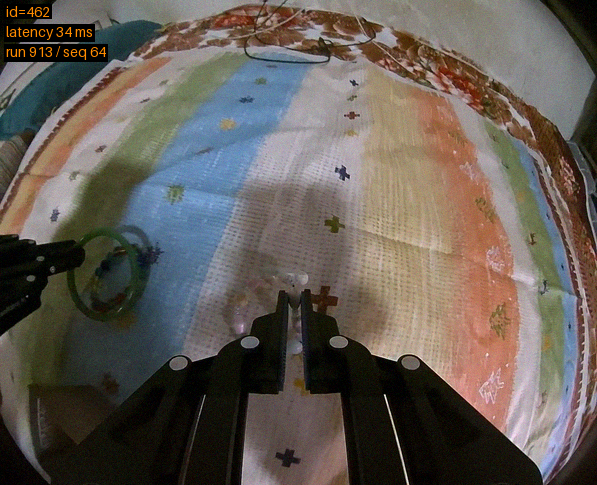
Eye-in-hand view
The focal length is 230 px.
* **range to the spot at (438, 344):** 14.0cm.
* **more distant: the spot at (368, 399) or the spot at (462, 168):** The spot at (462, 168).
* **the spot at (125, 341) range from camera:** 12.6cm.
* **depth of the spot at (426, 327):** 14.6cm.
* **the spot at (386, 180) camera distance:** 20.4cm.
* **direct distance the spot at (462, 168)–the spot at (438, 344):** 23.3cm.
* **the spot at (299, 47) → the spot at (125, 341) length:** 60.0cm.
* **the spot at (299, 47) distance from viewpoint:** 38.5cm.
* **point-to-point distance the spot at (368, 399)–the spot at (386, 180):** 19.5cm.
